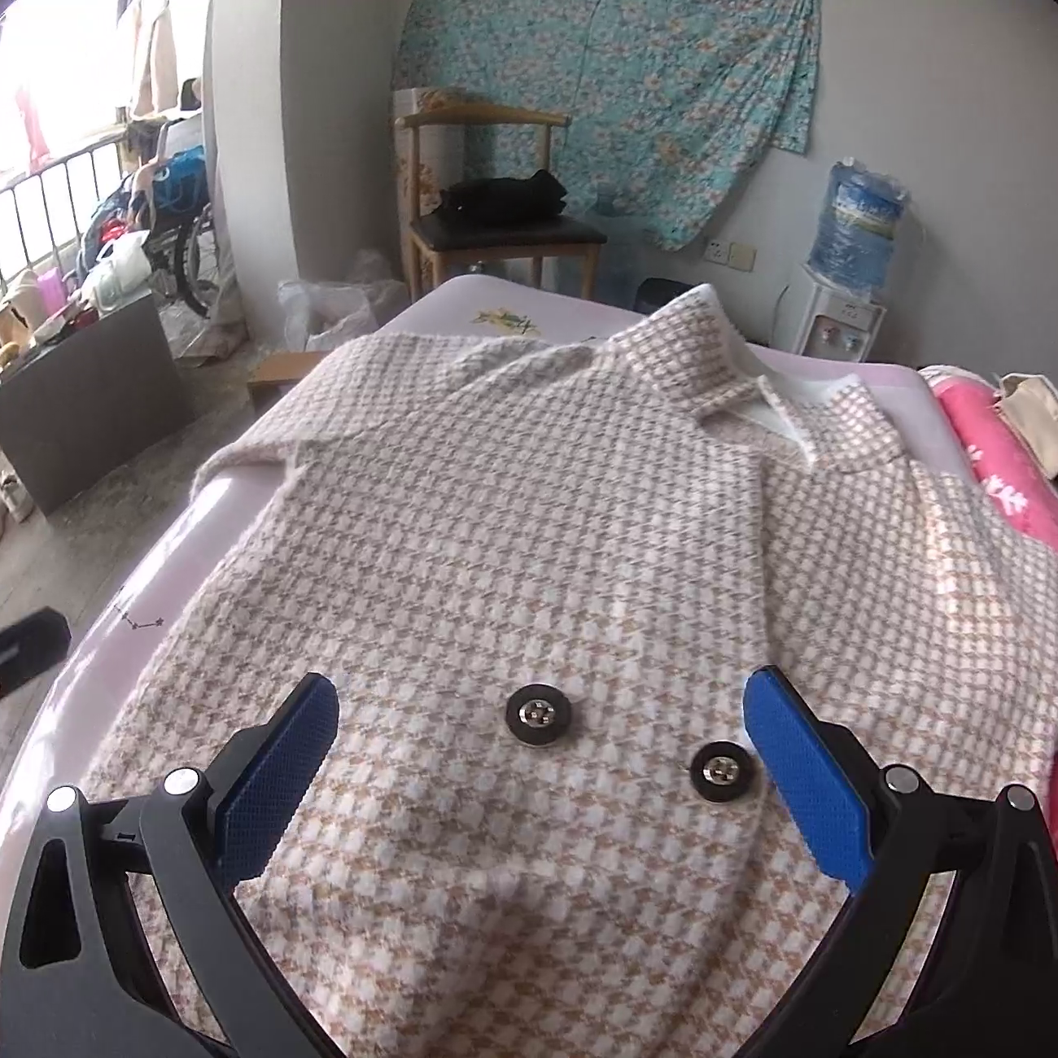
Find the true width of the black button at [539, 714]. It's about 2.8 centimeters across.
please estimate depth for the black button at [539, 714] Close to 20.5 centimeters.
If I drew a straight line from the beige-and-white houndstooth garment at [485, 519] to the black button at [539, 714], how long would it be? Somewhere around 11.6 centimeters.
